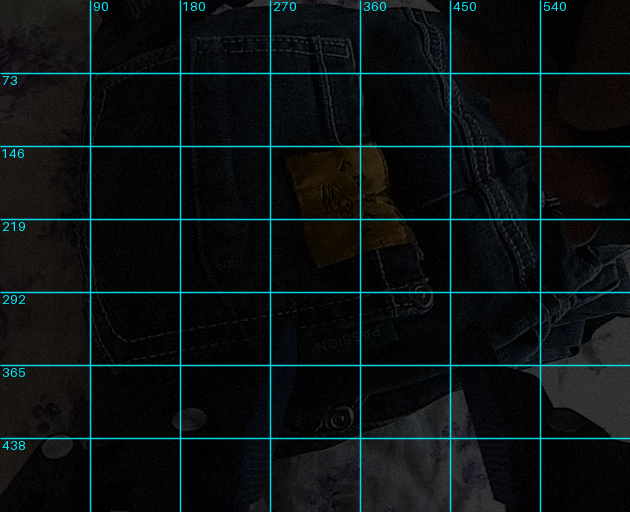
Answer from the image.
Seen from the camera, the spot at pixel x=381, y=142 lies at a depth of 16cm.
